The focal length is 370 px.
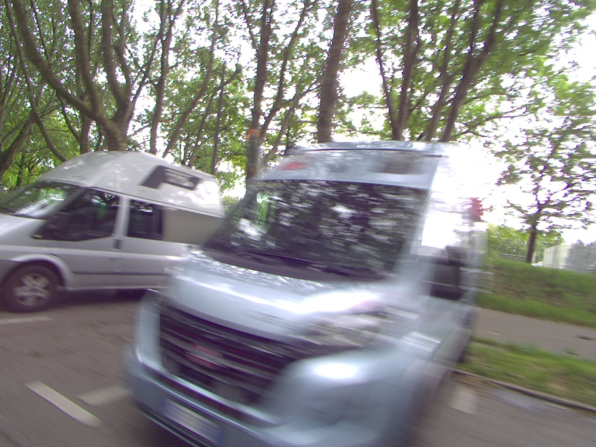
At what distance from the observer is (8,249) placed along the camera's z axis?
15.5 feet

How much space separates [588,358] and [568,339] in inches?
83.9

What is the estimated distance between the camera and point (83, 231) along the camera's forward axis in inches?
217

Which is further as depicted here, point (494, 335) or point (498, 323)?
point (498, 323)

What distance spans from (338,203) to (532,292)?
1166 cm

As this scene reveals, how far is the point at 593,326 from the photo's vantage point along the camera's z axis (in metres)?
10.00

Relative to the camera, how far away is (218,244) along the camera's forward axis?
291 centimetres

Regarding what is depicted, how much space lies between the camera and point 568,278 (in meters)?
14.9

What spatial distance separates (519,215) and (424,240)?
22601 millimetres

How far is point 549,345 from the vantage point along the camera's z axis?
757cm

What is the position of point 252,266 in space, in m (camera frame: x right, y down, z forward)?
(-0.30, 0.28, 2.46)

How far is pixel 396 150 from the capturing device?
343 centimetres

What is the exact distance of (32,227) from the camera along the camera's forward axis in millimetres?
4961

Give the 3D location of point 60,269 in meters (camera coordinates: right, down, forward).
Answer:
(-3.47, 0.64, 5.25)

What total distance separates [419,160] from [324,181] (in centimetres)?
83

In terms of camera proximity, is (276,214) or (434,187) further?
(276,214)

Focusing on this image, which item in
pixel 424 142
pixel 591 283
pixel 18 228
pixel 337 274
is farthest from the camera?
pixel 591 283

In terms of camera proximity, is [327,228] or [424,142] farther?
[327,228]

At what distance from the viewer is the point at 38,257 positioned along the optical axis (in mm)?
5000

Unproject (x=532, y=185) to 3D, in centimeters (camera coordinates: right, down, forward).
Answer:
(1266, -195, 2036)

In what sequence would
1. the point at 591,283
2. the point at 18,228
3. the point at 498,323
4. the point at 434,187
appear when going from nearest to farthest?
the point at 434,187 < the point at 18,228 < the point at 498,323 < the point at 591,283

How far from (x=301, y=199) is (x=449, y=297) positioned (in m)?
2.51

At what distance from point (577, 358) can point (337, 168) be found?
6.68 metres
